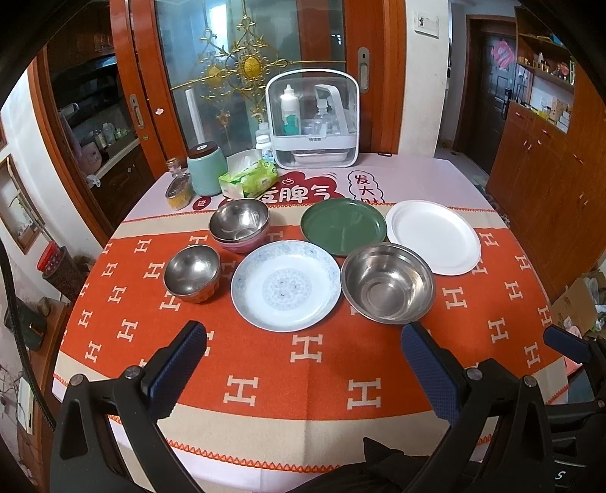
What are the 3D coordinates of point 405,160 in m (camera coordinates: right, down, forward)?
(0.359, -0.334, 0.703)

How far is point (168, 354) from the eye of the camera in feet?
0.252

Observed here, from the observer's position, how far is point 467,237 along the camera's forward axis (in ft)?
1.411

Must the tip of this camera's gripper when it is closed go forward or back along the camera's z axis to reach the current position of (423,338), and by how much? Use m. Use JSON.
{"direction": "back", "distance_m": 0.041}

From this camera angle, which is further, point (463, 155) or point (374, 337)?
point (463, 155)

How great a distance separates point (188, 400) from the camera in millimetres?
268

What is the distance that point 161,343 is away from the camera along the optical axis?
33.0 centimetres

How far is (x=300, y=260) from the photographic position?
1.388 feet

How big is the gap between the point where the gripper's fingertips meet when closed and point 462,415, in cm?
9.9

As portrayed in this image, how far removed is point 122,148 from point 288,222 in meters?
1.656

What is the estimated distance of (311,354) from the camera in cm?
31.5

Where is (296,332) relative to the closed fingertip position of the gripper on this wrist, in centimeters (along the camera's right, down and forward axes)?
(-0.7, 8.0, 20.9)

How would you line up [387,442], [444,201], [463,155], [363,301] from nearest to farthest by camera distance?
[387,442]
[363,301]
[444,201]
[463,155]

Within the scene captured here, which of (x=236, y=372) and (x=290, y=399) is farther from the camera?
(x=236, y=372)

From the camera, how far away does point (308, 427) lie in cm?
24.4

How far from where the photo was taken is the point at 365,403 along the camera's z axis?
0.852 ft

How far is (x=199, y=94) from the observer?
2.003 feet

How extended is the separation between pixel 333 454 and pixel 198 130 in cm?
87.4

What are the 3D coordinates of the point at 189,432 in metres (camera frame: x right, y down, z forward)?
(-0.160, 0.251, 0.234)

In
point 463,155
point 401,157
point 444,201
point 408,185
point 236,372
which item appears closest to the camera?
point 236,372

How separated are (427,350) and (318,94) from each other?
0.662m

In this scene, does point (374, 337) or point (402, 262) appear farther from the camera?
point (402, 262)

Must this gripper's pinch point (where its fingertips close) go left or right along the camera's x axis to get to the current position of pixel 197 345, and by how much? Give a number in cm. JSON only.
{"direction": "left", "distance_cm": 4.9}

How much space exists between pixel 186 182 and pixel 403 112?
28.76 inches

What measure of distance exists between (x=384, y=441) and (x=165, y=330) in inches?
15.30

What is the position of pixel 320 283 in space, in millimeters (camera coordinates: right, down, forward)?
(32, 45, 387)

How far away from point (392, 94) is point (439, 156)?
240.2 cm
